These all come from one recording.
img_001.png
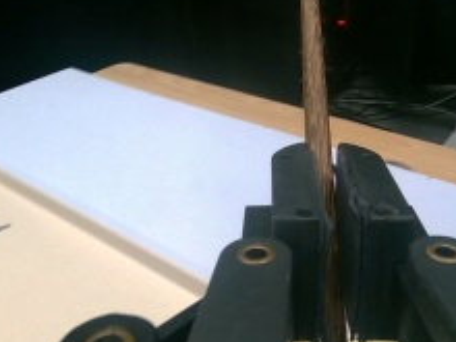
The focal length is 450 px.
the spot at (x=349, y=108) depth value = 1.91 m
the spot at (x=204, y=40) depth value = 1.69 m
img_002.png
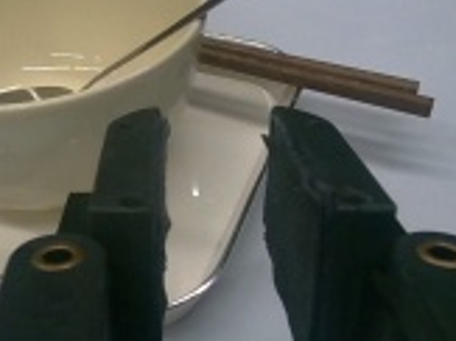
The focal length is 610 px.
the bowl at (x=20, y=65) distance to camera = 0.25 m
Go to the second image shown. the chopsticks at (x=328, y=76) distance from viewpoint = 0.24 m
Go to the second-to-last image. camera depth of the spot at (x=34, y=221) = 0.43 m
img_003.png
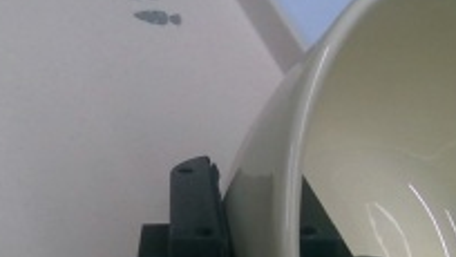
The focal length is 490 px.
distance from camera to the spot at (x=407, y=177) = 0.18 m
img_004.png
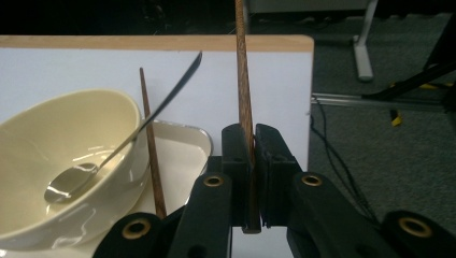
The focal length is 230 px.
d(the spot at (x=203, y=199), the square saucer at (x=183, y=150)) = 0.16 m
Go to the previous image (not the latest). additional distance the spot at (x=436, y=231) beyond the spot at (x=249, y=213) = 0.10 m
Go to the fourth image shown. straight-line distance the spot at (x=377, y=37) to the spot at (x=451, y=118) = 0.83 m
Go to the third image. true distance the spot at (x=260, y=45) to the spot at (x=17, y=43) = 0.10 m
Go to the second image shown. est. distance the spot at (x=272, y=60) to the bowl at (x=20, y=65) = 0.11 m
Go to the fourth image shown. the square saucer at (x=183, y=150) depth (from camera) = 0.22 m
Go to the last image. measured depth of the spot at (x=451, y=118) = 1.06 m
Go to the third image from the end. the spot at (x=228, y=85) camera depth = 0.27 m
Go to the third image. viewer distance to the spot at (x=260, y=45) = 0.22 m
